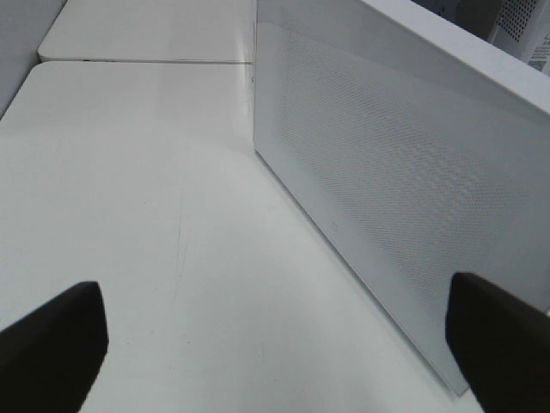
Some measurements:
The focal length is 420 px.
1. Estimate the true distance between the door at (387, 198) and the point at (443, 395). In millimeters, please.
175 millimeters
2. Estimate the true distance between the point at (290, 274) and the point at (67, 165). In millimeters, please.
307 millimeters
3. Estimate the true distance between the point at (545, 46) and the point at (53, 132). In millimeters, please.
588 millimeters
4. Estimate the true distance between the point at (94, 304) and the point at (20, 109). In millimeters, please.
583 millimeters
